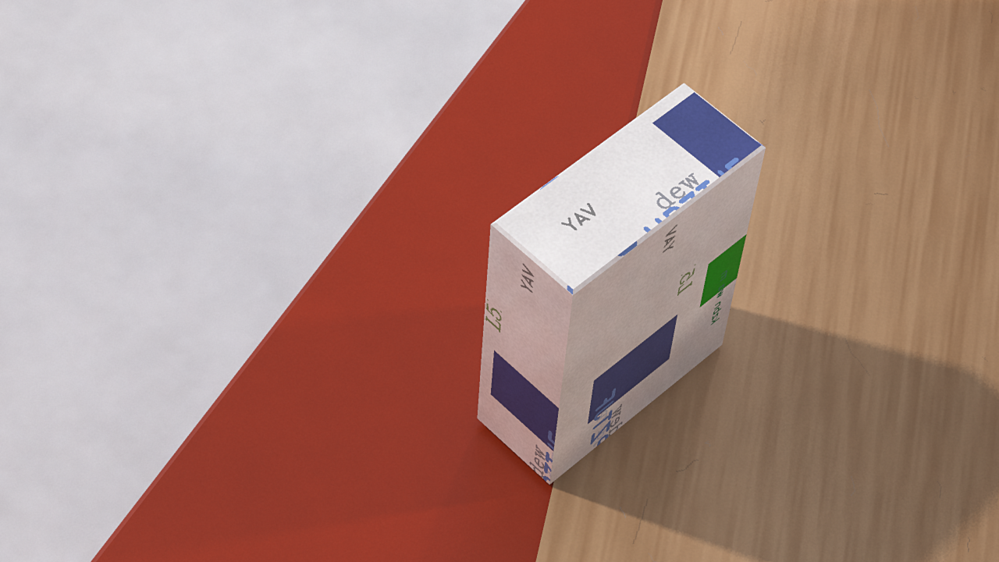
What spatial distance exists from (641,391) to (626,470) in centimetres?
2.1

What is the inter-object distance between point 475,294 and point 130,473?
83.0cm

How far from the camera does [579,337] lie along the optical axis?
0.532 metres

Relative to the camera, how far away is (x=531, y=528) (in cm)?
57.5

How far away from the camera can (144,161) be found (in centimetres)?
155.2

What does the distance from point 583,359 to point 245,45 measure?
110.9 centimetres

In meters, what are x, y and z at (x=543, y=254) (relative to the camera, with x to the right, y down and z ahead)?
(0.010, -0.006, 0.518)

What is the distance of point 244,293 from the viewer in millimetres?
1492

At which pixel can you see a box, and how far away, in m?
[614, 280], 0.525 m

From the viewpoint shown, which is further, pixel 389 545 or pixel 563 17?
pixel 563 17

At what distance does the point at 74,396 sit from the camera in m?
1.439

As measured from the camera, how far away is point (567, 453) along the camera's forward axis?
575 mm

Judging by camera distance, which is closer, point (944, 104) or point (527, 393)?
point (527, 393)

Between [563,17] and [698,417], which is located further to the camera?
[563,17]

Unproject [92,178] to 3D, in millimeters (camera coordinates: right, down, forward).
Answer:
(-275, -69, 1542)

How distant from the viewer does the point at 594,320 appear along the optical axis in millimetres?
532

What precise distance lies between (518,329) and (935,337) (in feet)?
0.435

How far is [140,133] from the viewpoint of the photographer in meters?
1.566
